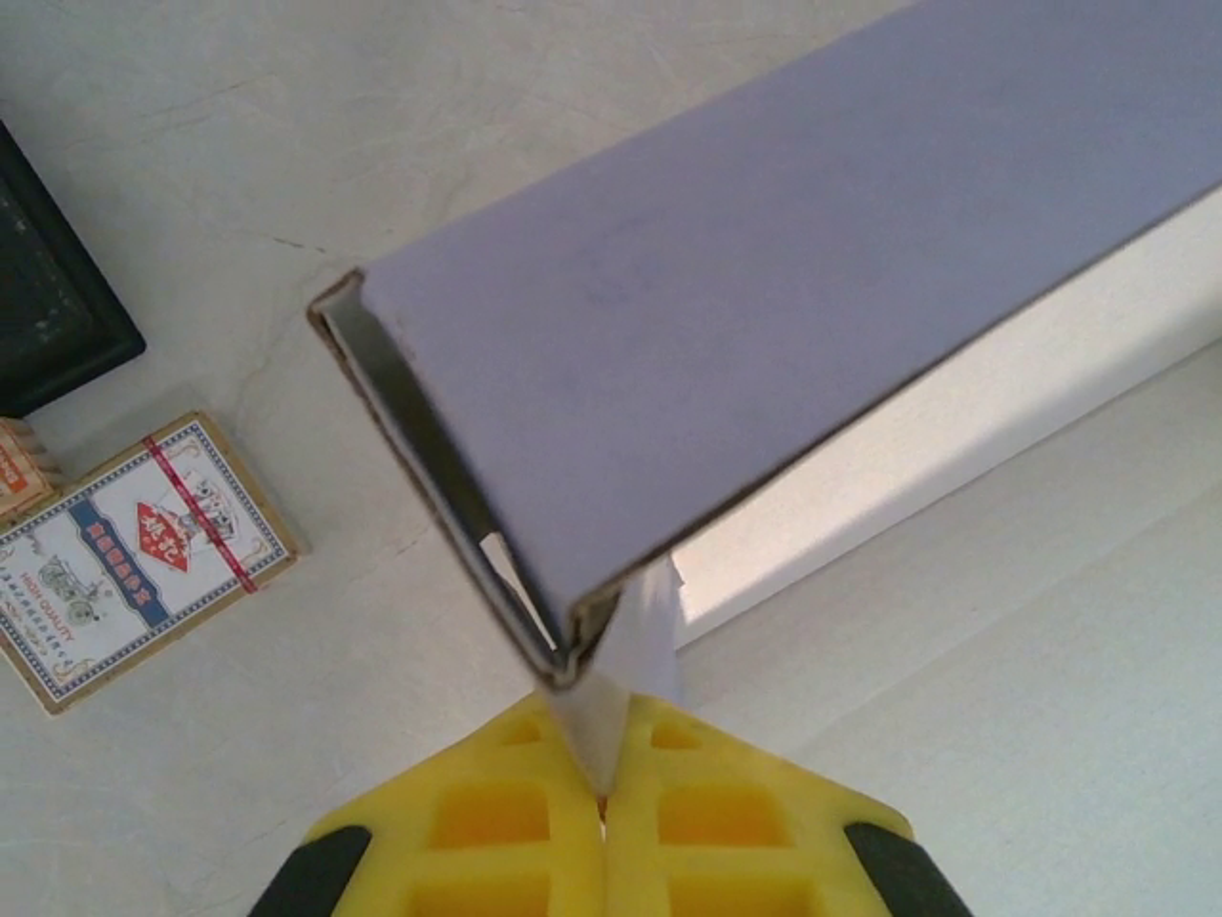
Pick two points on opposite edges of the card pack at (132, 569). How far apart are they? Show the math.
Actual size ≈ 5.6 cm
Endpoints: (78, 481), (173, 634)
Size in pixels = √((173 - 78)² + (634 - 481)²) = 180 px
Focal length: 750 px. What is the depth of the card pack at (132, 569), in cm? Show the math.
Distance = focal length · actual size / size in pixels = 750 · 5.6 / 180 = 23.3 cm
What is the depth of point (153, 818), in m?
0.249
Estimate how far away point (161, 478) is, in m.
0.236
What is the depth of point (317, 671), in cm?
26.0
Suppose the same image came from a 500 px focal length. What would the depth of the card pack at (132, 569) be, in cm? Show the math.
Distance = focal length · actual size / size in pixels = 500 · 5.6 / 180 = 15.6 cm
